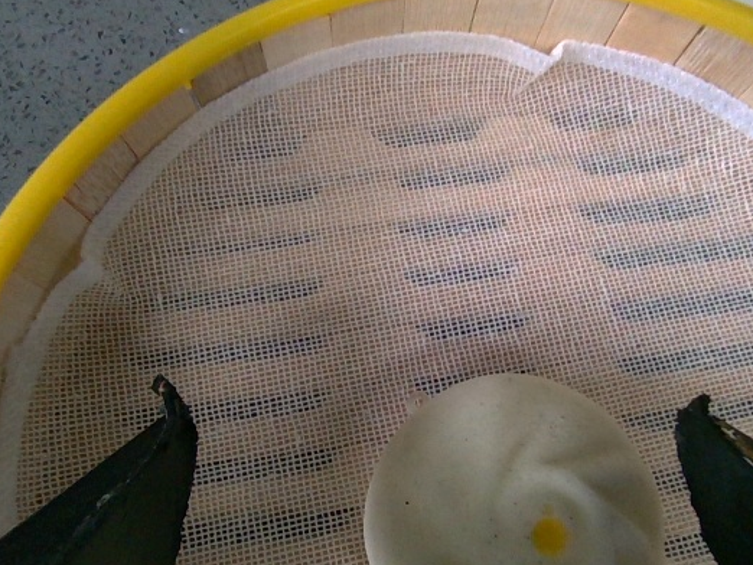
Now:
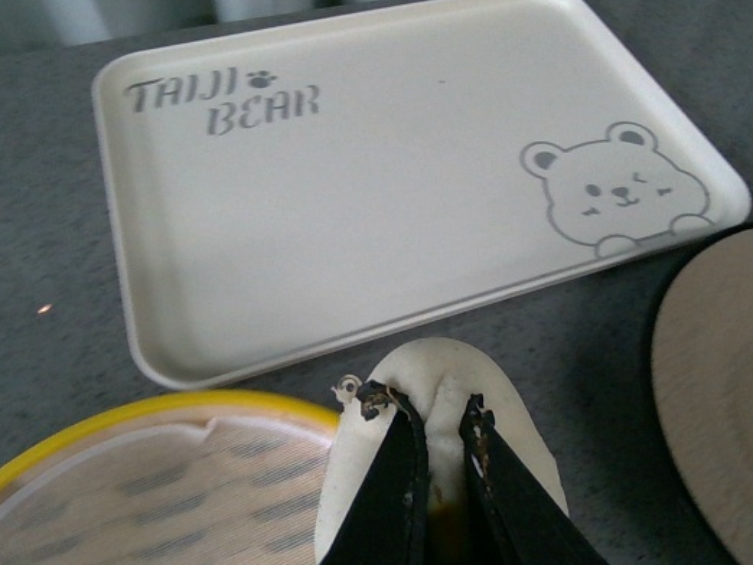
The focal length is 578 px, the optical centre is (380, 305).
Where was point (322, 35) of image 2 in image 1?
out of view
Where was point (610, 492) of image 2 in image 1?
out of view
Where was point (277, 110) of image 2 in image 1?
out of view
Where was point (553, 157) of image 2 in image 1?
out of view
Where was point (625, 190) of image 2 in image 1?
out of view
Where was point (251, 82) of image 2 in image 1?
out of view
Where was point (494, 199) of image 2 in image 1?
out of view
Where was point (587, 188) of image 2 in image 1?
out of view
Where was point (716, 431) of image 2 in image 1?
out of view
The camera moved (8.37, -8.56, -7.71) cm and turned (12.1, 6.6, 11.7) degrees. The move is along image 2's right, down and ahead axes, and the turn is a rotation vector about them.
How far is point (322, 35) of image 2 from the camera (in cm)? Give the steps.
Match in image 1: out of view, so can't triangulate
Estimated depth ~ 45.5 cm
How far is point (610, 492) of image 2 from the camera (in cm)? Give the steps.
Match in image 1: out of view, so can't triangulate
Estimated depth ~ 27.5 cm
